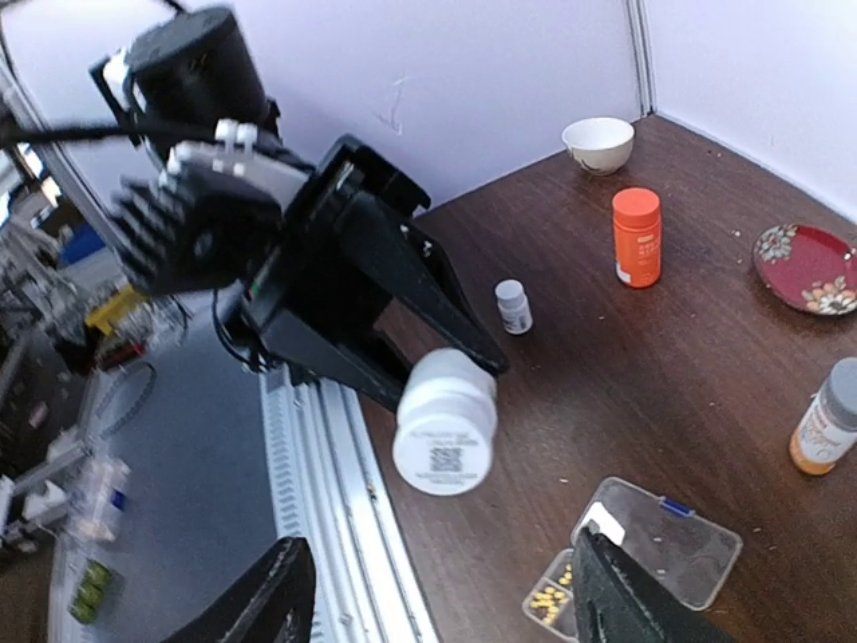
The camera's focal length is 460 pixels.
What's the along-axis gap between the gripper tips and the label at pixel (820,442)?
Answer: ~0.137 m
how much to nudge the hand left or right for the orange bottle
Answer: 0.210 m to the right
The label at pixel (820,442), relative to the gripper: left side or right side?
Answer: right
how far till the fingertips are even with the orange bottle
Answer: ~0.377 m
